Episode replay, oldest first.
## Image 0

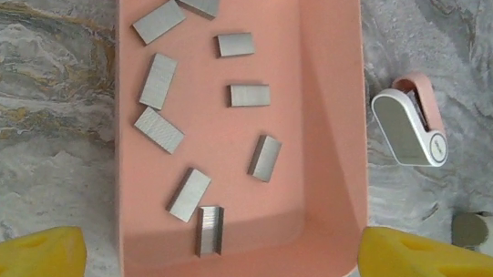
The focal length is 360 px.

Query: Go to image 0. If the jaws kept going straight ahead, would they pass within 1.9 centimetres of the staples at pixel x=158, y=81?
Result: Nope
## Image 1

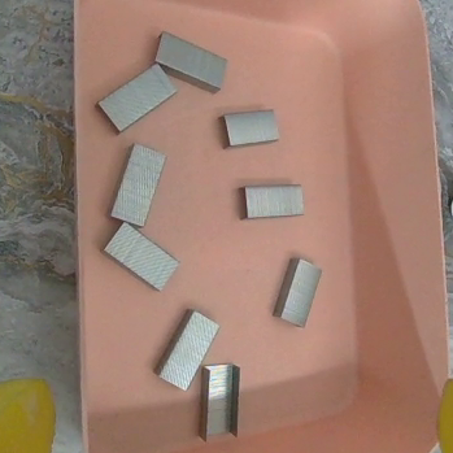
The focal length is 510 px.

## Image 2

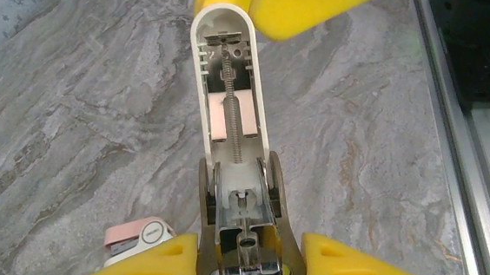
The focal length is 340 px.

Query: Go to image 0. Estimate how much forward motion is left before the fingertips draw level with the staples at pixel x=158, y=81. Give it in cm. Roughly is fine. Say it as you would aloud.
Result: Ten centimetres
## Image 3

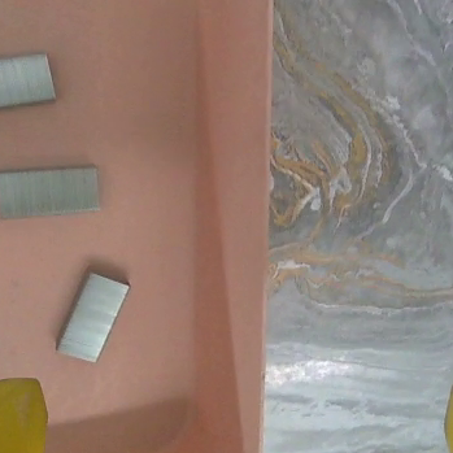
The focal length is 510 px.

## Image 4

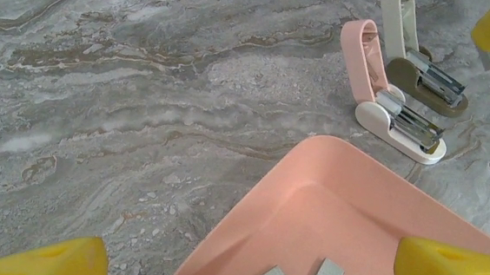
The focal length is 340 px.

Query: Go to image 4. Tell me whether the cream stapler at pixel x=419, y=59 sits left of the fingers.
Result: Nope
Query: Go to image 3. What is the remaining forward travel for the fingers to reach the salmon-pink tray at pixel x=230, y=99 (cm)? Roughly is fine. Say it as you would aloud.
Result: Six centimetres
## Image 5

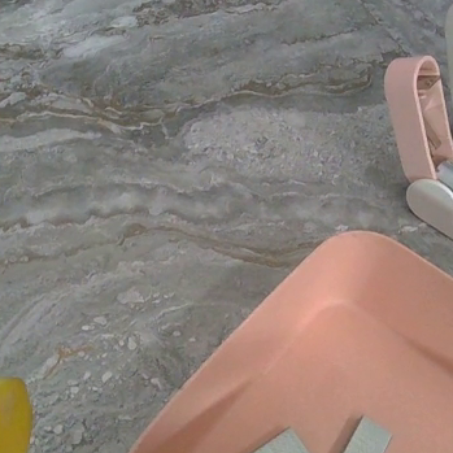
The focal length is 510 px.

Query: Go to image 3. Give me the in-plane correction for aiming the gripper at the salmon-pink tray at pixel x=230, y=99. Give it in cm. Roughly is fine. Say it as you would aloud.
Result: Zero centimetres to the left, four centimetres up
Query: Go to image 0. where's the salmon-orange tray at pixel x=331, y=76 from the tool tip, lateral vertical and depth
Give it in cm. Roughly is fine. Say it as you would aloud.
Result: Six centimetres to the right, zero centimetres up, thirteen centimetres forward
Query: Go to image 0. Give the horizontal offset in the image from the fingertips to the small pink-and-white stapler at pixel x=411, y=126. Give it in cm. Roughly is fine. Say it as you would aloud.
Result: Thirteen centimetres to the right
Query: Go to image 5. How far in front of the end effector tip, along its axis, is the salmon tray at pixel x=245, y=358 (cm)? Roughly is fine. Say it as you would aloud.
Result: Eight centimetres
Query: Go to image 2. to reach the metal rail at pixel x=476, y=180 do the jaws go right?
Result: Yep
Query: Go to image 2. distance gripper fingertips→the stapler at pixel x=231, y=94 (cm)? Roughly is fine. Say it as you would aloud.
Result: Five centimetres
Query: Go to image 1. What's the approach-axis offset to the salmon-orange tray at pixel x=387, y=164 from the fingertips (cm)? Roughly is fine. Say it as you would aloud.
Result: Thirteen centimetres
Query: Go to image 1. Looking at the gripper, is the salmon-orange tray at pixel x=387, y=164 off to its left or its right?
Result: Right
